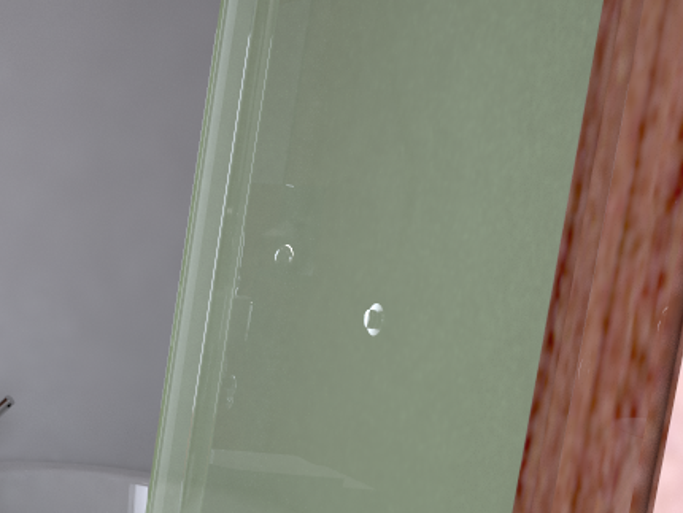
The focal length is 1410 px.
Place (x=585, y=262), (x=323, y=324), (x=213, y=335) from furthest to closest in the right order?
1. (x=213, y=335)
2. (x=323, y=324)
3. (x=585, y=262)

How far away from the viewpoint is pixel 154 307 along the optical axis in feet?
11.2

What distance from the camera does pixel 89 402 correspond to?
11.0 ft

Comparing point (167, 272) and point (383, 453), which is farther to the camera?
point (167, 272)

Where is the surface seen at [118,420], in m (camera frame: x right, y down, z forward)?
(-0.54, 0.40, 3.40)

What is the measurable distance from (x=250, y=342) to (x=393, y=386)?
29 cm

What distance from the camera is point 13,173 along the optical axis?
324 cm

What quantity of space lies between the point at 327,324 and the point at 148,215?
2.16 m

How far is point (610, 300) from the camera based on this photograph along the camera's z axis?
756 millimetres

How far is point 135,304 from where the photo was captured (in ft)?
11.2

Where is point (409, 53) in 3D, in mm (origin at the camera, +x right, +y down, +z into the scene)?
(55, -172, 1236)

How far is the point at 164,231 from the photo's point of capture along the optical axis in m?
3.42

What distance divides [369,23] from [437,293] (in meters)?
0.29

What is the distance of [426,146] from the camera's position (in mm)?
1190

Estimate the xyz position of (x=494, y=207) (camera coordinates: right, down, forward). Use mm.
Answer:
(114, -36, 1091)

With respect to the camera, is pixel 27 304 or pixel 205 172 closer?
pixel 205 172

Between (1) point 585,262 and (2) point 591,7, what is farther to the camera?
(2) point 591,7

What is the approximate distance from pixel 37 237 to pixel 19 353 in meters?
0.28

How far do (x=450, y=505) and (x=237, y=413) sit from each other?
40 cm

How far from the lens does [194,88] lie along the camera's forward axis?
3433mm

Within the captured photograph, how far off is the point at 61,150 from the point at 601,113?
2581mm

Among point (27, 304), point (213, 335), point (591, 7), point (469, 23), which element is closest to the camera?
point (591, 7)

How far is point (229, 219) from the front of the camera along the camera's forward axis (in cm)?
152
